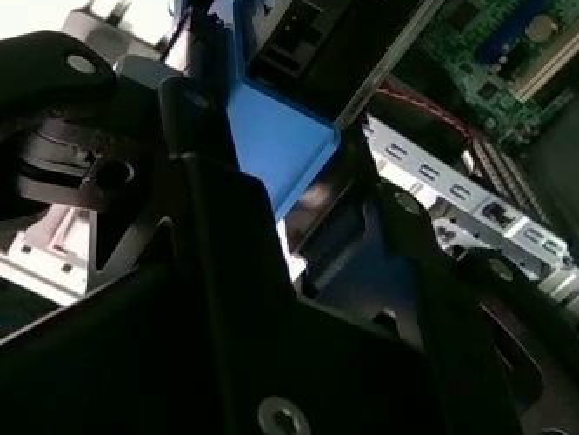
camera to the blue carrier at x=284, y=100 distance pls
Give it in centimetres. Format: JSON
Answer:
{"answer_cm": 13.3}
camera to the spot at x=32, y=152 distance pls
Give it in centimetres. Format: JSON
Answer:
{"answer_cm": 10.0}
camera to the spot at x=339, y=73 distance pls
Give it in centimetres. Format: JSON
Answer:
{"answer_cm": 13.5}
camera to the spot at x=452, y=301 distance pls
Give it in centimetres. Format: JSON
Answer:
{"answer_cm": 10.2}
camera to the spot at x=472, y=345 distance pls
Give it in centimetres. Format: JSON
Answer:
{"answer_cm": 9.7}
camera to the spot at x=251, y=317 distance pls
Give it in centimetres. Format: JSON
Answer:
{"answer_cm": 7.8}
